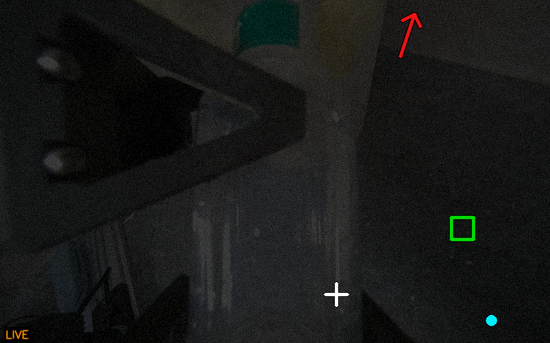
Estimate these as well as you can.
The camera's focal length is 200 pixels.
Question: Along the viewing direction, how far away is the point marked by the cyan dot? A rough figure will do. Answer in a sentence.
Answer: I'd estimate 9 in.

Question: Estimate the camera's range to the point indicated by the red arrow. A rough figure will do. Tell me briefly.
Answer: Looks like 16 in.

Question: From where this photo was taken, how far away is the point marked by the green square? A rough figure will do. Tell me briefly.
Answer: Roughly 11 in.

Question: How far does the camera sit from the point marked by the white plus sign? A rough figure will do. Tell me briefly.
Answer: Roughly 3 in from the viewpoint.

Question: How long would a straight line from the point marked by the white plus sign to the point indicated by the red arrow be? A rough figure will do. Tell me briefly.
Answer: Straight line: 21 in.

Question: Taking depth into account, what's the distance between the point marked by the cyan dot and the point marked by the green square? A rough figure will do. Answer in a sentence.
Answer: It's about 4 in.

